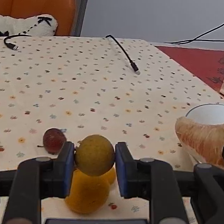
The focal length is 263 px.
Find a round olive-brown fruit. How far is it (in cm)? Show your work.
Position in the image: (94, 154)
Edge pixels: (94, 134), (94, 176)
Span in the image = 176 - 134 = 42 px
Actual span ≈ 2.4 cm
Distance from the camera = focal length · actual span / span in the image = 263 · 2.4 / 42 = 15.0 cm
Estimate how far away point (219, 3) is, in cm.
96.3
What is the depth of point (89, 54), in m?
0.524
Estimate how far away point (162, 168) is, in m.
0.098
